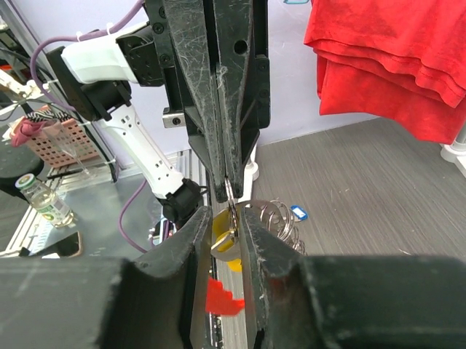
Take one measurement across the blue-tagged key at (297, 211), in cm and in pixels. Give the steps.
Actual size ≈ 4.5 cm
Opposite edges: (292, 206), (306, 219)
Apparent size = √((306 - 292)² + (219 - 206)²) = 19 px
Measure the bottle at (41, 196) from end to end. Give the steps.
Actual size ≈ 17.4 cm
Opposite edges: (21, 176), (68, 224)
Apparent size = √((68 - 21)² + (224 - 176)²) = 67 px
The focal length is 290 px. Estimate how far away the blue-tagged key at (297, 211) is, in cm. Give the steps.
Distance = focal length × actual size / apparent size = 290 × 4.5 / 19 = 68.7 cm
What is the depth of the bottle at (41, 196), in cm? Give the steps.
Distance = focal length × actual size / apparent size = 290 × 17.4 / 67 = 75.3 cm
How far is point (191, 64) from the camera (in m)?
0.153
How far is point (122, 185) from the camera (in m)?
0.884
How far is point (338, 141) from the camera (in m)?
0.810
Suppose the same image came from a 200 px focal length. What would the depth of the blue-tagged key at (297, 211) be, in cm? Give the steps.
Distance = focal length × actual size / apparent size = 200 × 4.5 / 19 = 47.4 cm
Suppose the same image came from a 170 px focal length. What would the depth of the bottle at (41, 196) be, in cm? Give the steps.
Distance = focal length × actual size / apparent size = 170 × 17.4 / 67 = 44.1 cm
